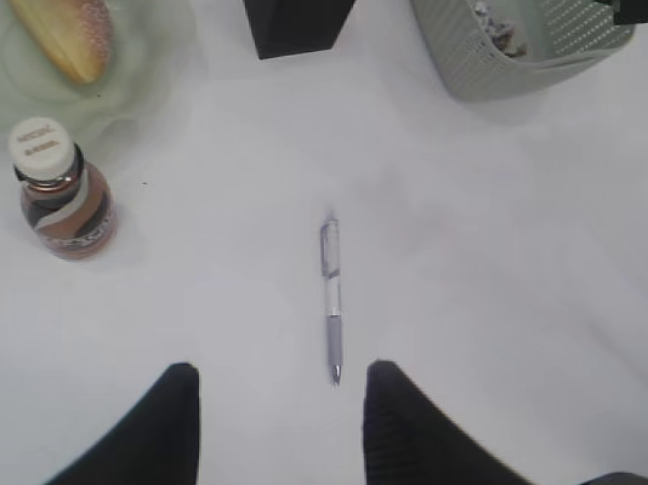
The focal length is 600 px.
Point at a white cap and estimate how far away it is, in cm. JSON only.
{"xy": [41, 147], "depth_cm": 31.9}
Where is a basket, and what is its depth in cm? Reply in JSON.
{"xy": [569, 32], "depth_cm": 57.2}
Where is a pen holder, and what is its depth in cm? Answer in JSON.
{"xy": [297, 13], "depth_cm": 48.2}
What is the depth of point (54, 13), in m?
0.450
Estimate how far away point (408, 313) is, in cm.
50.8
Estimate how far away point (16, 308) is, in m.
0.453
